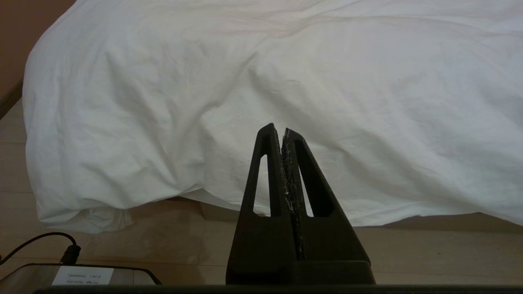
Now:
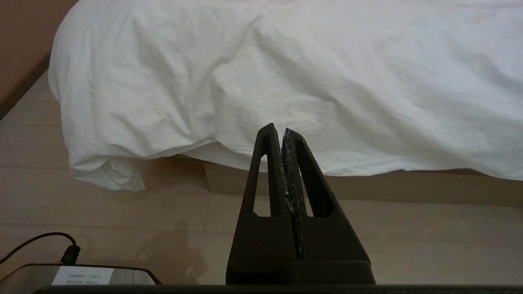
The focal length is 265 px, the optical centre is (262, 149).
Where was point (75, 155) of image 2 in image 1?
[42, 209]
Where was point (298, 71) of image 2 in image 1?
[301, 117]
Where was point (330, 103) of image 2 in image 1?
[339, 153]
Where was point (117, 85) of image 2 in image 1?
[89, 131]
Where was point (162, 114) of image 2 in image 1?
[143, 162]
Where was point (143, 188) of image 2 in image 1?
[130, 222]
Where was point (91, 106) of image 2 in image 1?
[59, 154]
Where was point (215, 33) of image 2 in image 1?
[203, 72]
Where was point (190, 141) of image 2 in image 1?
[176, 191]
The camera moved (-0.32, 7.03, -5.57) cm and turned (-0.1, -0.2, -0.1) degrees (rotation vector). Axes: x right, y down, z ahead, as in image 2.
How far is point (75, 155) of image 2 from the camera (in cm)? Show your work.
Same point in image 1: (42, 209)
Lens distortion: small
With the camera's turn undone = (42, 209) rotated by (0.1, 0.2, 0.1) degrees = (44, 208)
Disparity in y = 208 − 155 = 53 px
Pixels from centre = 208 − 149 = 59 px
Depth = (focal length × move down − pixels from centre × move ahead) ÷ disparity = (265 × 7.03 − 59 × (-5.57)) ÷ 53 = (1862.95 − (-328.63)) ÷ 53 = 2191.58 ÷ 53 = 41.4 cm
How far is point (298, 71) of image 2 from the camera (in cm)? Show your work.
Same point in image 1: (301, 117)
Lens distortion: small
With the camera's turn undone = (301, 117) rotated by (0.1, 0.2, 0.1) degrees = (302, 117)
Disparity in y = 117 − 71 = 46 px
Pixels from centre = 117 − 149 = -32 px
Depth = (focal length × move down − pixels from centre × move ahead) ÷ disparity = (265 × 7.03 − (-32) × (-5.57)) ÷ 46 = (1862.95 − 178.24) ÷ 46 = 1684.71 ÷ 46 = 36.6 cm
